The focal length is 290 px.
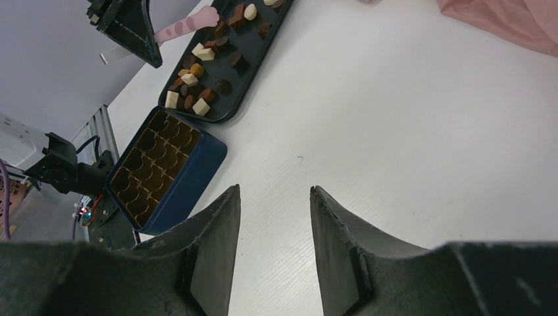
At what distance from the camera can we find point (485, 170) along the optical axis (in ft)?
0.897

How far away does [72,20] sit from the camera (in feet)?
2.210

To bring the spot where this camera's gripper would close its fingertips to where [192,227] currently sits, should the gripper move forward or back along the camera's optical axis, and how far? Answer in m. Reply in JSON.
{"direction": "back", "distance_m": 0.059}

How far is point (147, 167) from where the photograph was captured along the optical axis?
508mm

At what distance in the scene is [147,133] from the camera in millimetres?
539

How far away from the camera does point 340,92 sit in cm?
40.0

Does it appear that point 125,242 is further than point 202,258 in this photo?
Yes

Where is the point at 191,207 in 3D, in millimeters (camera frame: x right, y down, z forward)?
(-138, 77, 456)

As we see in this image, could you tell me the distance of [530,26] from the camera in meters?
0.291

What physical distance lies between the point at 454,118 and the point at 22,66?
2.960 feet

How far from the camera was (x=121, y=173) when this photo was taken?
530 mm

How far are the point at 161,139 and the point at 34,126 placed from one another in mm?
524

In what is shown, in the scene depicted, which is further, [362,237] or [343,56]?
[343,56]

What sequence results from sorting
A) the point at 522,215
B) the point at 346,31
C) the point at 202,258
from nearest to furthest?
the point at 202,258 → the point at 522,215 → the point at 346,31

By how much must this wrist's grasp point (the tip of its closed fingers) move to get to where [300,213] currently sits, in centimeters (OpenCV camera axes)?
(3.0, 5.2, 20.9)

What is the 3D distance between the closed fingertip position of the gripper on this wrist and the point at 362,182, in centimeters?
20.9

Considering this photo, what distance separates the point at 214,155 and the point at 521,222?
1.243ft

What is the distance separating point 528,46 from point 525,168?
0.135m

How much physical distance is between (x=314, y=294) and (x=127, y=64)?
2.577 ft

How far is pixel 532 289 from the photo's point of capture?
3.0cm

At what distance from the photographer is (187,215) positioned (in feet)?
1.504

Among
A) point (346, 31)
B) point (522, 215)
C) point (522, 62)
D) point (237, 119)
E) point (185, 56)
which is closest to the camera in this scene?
point (522, 215)

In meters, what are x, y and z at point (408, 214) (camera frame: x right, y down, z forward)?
(0.136, 0.057, 0.293)

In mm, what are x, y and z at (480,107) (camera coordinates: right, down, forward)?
(214, -54, 298)

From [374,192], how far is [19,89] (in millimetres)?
867

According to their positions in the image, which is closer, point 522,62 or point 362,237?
point 362,237

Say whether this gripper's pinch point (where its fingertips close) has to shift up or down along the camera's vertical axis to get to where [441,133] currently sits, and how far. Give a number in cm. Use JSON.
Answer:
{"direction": "up", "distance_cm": 4.4}
